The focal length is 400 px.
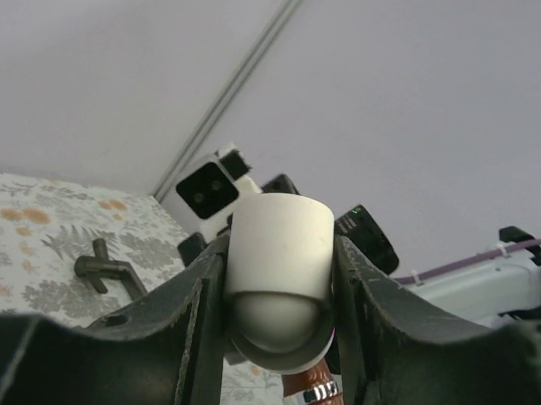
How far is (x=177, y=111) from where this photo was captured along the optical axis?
91.7 centimetres

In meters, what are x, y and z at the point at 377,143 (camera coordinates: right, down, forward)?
(0.231, -0.128, 0.837)

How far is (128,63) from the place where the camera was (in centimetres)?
74.4

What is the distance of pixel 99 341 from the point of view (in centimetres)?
4.3

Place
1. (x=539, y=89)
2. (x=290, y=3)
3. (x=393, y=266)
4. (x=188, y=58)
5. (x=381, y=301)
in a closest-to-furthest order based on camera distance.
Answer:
(x=381, y=301) < (x=393, y=266) < (x=539, y=89) < (x=188, y=58) < (x=290, y=3)

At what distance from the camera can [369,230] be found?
353 millimetres

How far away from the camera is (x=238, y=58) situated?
3.126ft

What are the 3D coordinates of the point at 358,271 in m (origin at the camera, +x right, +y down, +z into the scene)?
(0.024, 0.019, 0.106)

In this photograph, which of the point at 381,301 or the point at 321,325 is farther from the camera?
the point at 321,325

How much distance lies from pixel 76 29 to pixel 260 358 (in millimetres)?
680

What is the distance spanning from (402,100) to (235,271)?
79.7 centimetres

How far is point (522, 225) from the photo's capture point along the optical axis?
28.01 inches

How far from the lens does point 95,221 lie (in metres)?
0.743

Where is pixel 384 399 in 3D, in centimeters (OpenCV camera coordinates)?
(1.8, 3.2, 6.2)

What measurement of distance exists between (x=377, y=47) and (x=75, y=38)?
0.596 metres

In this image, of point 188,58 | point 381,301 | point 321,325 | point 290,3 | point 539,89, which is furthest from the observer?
point 290,3

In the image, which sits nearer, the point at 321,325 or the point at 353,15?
the point at 321,325

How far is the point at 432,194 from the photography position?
2.565 ft

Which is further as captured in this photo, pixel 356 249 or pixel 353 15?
pixel 353 15

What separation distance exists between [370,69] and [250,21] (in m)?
0.298

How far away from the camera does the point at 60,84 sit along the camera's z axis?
67.7 cm

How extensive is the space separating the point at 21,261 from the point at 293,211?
54.4cm

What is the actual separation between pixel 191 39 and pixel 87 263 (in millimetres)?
495
